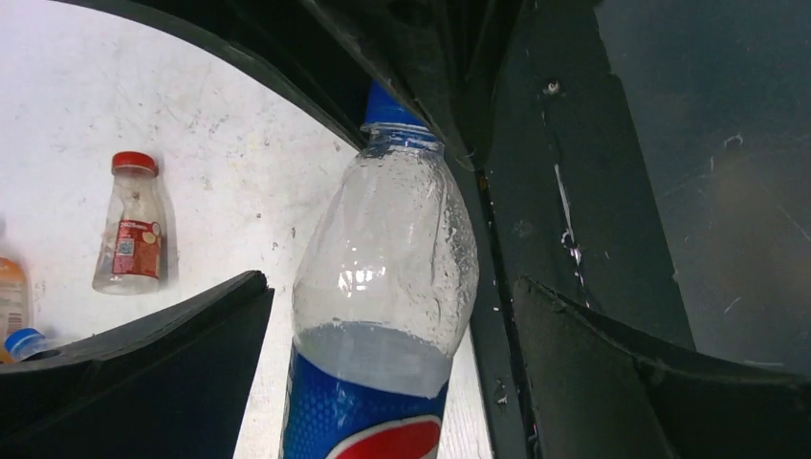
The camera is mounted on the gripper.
> The gripper tips — how far from the red cap at (x=125, y=158)? Use a full sentence.
The red cap at (x=125, y=158) sits 41.7 centimetres from the gripper's fingertips.
> How far would my fingertips travel in a straight line to get to the bottle at (x=386, y=277)? Use a full sentence.
The bottle at (x=386, y=277) lies roughly 3.1 centimetres from the fingertips.
